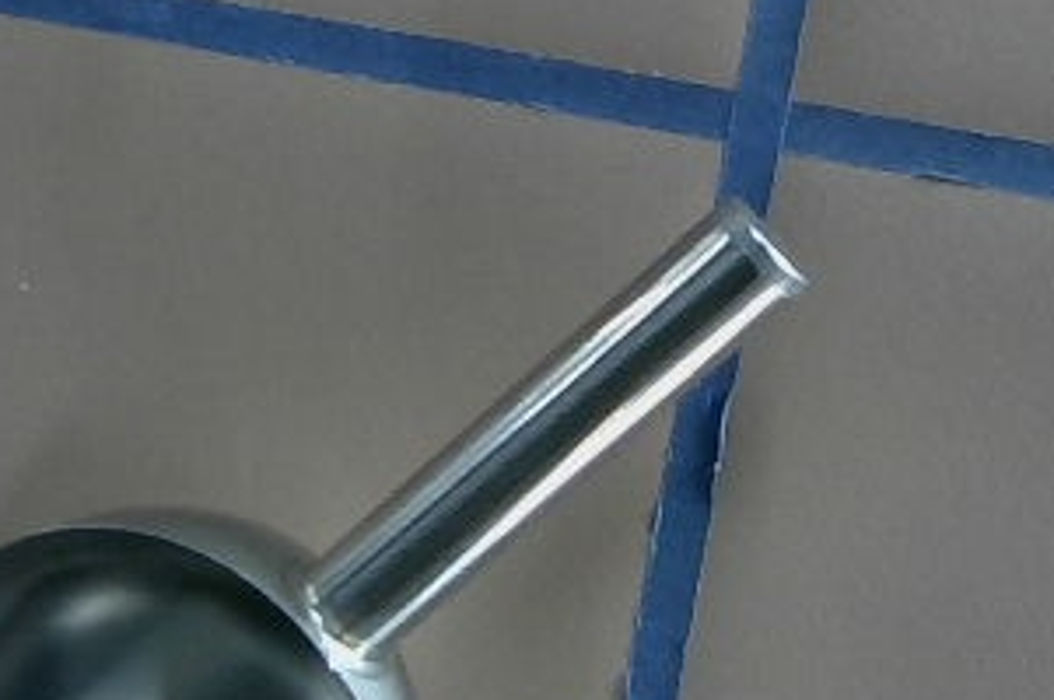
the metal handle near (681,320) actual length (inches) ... 3.7
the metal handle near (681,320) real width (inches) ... 0.6
